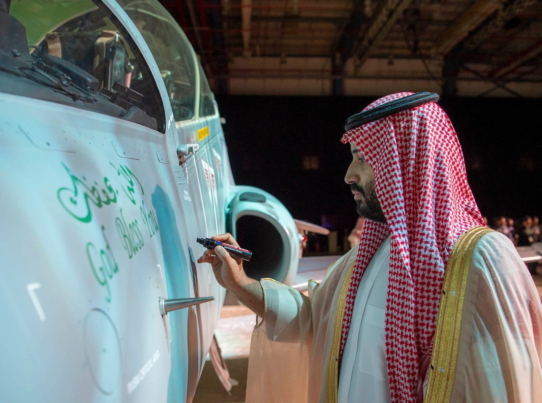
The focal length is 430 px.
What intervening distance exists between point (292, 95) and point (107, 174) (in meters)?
12.3

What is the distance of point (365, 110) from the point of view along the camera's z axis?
1.54 m

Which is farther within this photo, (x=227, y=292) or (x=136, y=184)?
(x=227, y=292)

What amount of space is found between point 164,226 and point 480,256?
2.92ft

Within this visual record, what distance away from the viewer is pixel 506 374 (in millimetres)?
1101

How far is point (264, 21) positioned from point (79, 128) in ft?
35.3

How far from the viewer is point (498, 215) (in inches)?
538

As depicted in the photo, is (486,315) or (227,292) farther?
(227,292)

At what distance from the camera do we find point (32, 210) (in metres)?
0.66

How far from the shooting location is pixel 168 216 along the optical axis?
1.33 meters

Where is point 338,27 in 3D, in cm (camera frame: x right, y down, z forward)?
(179, -459, 1138)

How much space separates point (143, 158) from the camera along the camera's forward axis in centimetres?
126

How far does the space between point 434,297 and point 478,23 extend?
34.7 ft

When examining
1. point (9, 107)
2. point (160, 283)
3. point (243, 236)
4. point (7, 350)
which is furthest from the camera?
point (243, 236)

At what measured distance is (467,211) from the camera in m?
1.48

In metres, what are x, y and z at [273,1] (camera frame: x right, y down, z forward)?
(0.06, -4.54, 9.79)

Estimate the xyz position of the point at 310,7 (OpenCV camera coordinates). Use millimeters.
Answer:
(877, -4349, 9641)

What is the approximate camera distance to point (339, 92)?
1307cm

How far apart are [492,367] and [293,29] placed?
11296 millimetres

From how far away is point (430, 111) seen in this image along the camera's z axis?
142cm

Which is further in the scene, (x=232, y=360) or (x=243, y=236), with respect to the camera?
(x=232, y=360)

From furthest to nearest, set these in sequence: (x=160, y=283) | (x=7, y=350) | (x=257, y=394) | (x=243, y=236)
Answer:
(x=243, y=236), (x=257, y=394), (x=160, y=283), (x=7, y=350)

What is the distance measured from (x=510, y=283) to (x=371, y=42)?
10.7 meters
